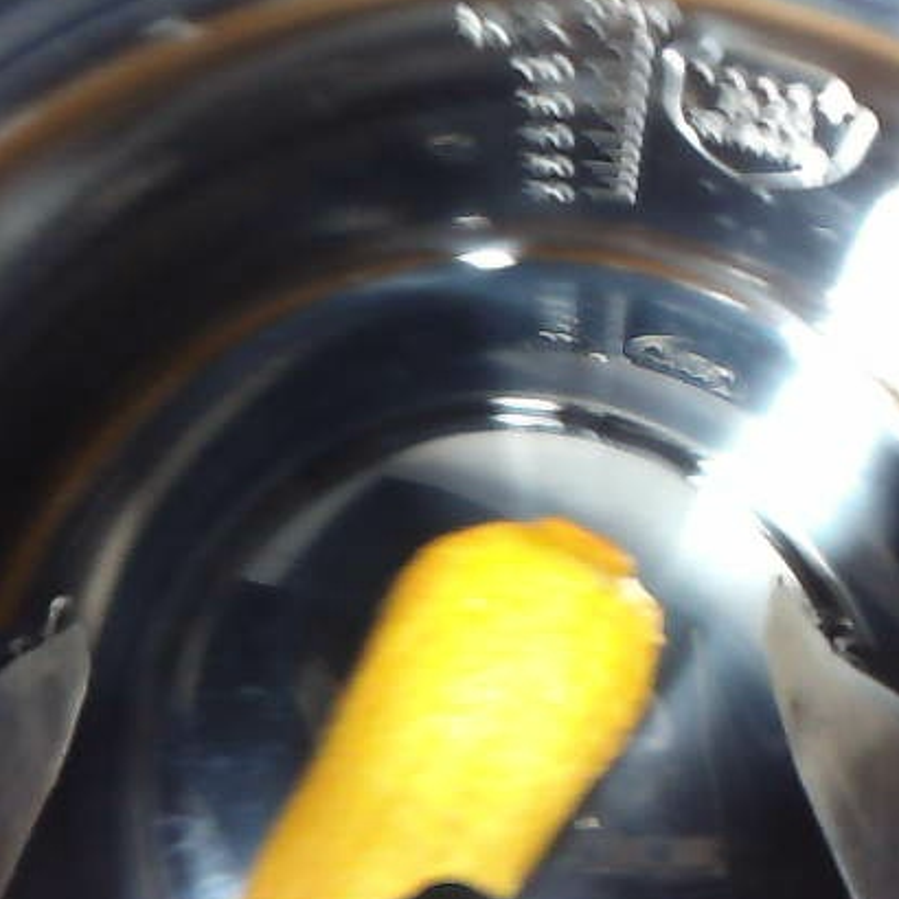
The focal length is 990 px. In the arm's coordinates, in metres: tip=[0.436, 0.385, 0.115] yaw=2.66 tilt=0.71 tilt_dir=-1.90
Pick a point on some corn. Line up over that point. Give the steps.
Corn: pixel (463, 748)
Where the gripper would land: (439, 635)
Gap right in the picture ≈ 0.003 m
Gap up in the picture ≈ -0.015 m
Picture right, in the arm's axes = (cos(yaw), sin(yaw)) = (cos(2.66), sin(2.66)) = (-0.886, 0.463)
Picture up, in the arm's axes = (-sin(yaw), cos(yaw)) = (-0.463, -0.886)
Move = gap right × picture right + gap up × picture up = 0.003 × (-0.886, 0.463) + (-0.015) × (-0.463, -0.886) = (0.004, 0.015) m
Goal = tip + move = (0.436, 0.385) + (0.004, 0.015) = (0.440, 0.400) m
Distance to move = √(0.004² + 0.015²) = 0.016 m
Already lined up (within 0.02 m)? 0.016 < 0.02, so yes
